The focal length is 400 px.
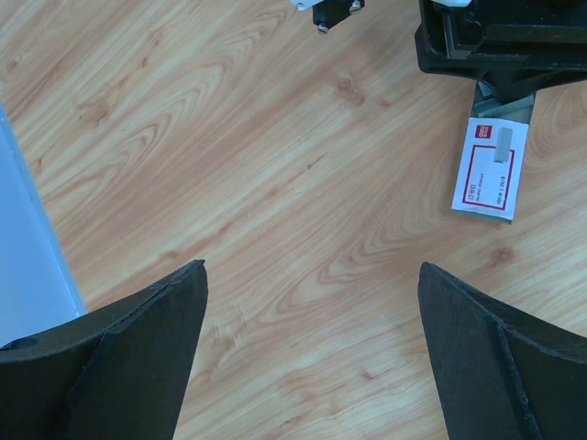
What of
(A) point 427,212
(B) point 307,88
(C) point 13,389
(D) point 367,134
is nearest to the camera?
(C) point 13,389

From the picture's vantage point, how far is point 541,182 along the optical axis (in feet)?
0.857

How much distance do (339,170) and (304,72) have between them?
0.295 ft

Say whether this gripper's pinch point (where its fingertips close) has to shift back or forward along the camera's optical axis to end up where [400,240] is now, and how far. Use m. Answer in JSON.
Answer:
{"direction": "forward", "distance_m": 0.144}

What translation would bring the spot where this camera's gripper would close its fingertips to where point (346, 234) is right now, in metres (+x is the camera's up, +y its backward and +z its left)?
(0.008, -0.159, -0.034)

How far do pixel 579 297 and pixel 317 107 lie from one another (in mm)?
233

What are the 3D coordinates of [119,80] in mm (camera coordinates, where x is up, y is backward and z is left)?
(139, -402, 172)

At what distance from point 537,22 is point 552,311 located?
0.184 metres

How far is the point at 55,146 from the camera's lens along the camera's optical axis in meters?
0.427

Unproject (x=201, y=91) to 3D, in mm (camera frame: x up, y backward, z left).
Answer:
(118, -367, 84)

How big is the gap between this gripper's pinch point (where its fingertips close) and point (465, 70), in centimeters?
13.9

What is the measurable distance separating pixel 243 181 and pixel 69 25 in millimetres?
277

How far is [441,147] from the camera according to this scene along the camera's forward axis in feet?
0.941

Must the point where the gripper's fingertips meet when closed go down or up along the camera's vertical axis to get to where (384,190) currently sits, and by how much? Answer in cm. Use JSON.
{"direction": "up", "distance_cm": 4.2}

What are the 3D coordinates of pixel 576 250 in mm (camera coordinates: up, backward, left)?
(-20, -251, -188)

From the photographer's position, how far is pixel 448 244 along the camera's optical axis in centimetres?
28.0

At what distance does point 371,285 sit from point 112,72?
0.330 m

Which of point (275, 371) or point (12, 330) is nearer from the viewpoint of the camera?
point (275, 371)

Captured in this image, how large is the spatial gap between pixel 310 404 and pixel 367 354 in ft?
0.204

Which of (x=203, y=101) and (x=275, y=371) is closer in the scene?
(x=275, y=371)

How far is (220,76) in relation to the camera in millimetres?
360

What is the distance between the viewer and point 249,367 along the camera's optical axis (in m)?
0.329

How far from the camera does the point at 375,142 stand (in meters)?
0.305

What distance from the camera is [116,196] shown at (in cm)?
39.2

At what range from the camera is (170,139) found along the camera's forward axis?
0.375m

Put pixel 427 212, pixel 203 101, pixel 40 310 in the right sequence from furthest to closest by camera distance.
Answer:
pixel 40 310, pixel 203 101, pixel 427 212
